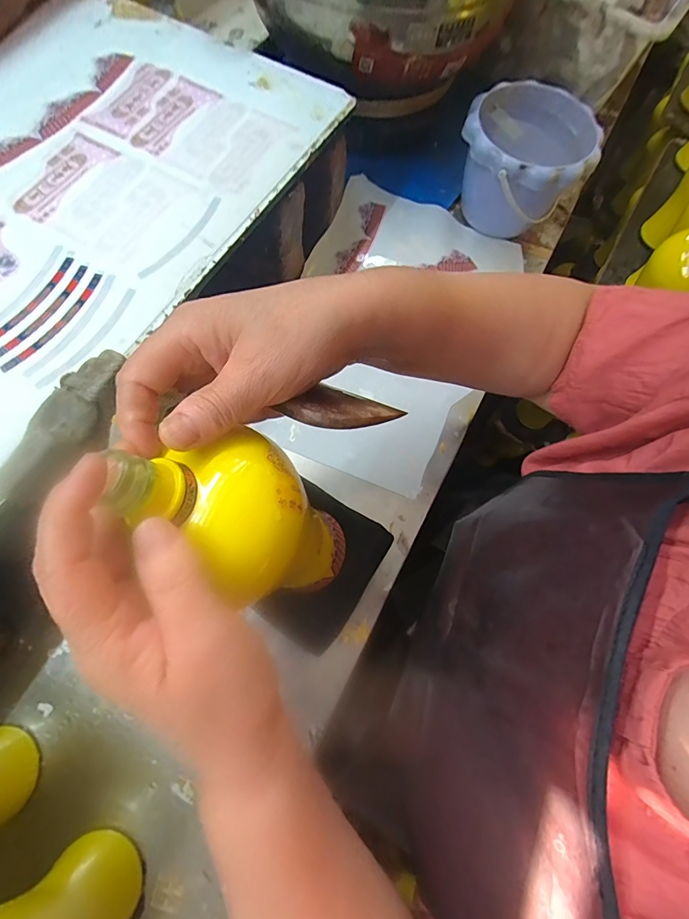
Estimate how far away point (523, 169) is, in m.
0.451
